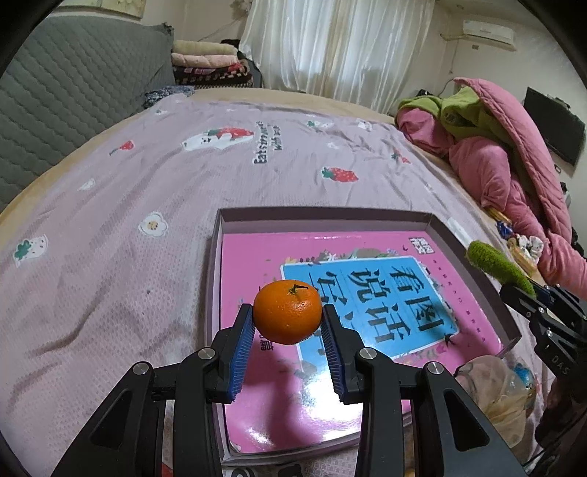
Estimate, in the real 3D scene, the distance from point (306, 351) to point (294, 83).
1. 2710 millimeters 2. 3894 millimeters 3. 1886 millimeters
1.
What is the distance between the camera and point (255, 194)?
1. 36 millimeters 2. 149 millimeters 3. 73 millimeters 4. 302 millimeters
4.
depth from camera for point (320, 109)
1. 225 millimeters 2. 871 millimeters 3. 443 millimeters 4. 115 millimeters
2.
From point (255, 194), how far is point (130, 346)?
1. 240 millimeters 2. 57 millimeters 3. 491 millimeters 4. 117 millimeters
1.
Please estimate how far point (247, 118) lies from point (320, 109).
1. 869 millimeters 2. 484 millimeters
2.
